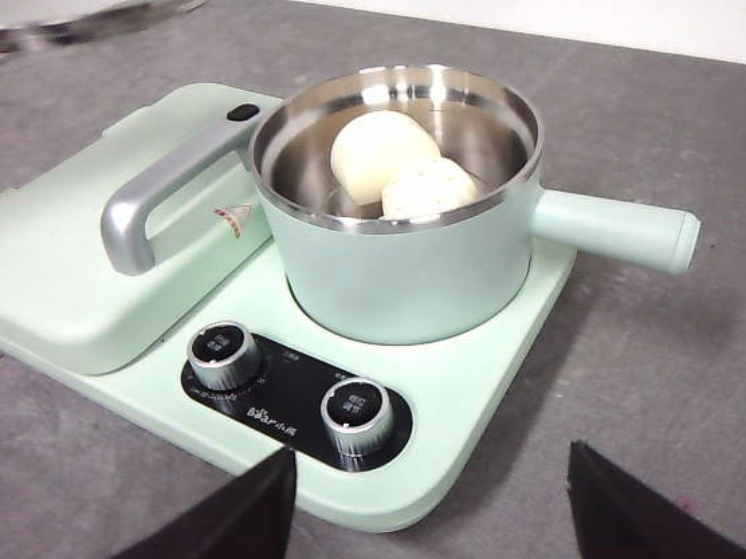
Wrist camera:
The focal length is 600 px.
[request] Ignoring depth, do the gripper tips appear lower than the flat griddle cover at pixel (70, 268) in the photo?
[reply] Yes.
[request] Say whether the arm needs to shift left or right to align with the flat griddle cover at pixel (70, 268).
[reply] I'm going with left.
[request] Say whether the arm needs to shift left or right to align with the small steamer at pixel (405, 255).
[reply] I'm going with left.
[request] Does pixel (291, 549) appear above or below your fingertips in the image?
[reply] Pixel (291, 549) appears below the fingertips in the image.
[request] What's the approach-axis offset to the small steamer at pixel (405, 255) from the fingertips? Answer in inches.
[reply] 6.8 inches from the fingertips.
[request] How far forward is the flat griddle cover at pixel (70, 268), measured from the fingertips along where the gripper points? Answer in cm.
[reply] 22.7 centimetres from the fingertips.
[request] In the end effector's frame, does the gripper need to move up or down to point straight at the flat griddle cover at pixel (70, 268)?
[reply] Move down.
